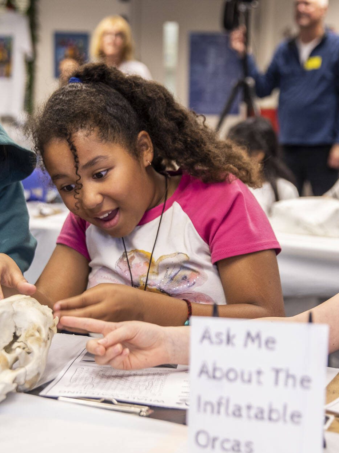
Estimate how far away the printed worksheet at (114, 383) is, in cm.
80.7
